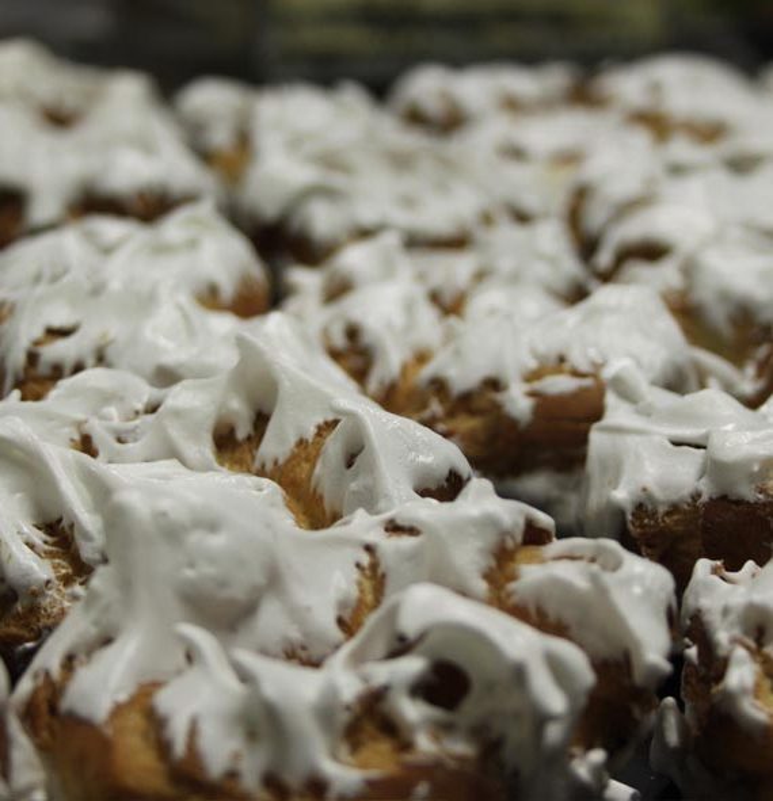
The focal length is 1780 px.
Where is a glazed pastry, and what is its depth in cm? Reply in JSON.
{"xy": [337, 609], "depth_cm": 28.3}
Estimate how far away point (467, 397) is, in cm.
37.6
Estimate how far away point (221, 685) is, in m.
0.263
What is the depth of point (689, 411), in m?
0.342
